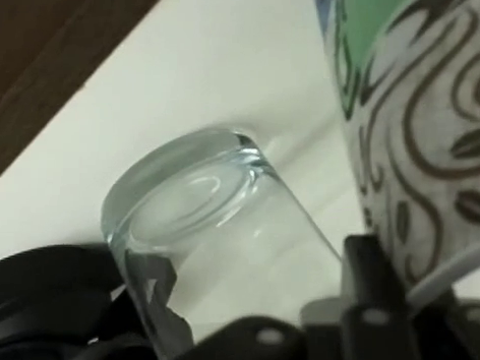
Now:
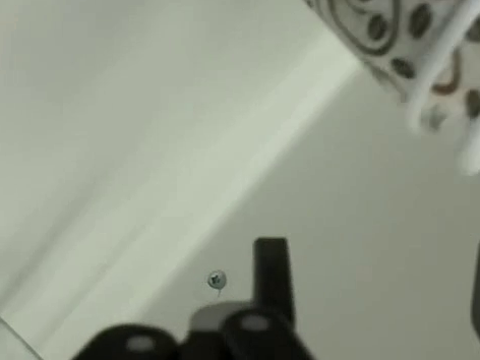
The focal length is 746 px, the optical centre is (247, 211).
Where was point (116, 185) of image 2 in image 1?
hidden
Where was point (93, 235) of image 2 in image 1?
hidden
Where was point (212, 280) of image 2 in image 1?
out of view
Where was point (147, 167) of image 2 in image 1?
hidden
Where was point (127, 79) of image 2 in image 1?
out of view
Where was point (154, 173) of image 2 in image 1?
hidden
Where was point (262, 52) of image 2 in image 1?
out of view
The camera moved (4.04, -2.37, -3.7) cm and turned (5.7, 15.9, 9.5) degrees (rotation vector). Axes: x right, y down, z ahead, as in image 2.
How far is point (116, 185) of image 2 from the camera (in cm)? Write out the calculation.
Match in image 1: hidden, so can't triangulate
Depth: about 37.8 cm
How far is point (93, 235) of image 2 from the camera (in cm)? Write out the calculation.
Match in image 1: hidden, so can't triangulate
Depth: about 40.4 cm
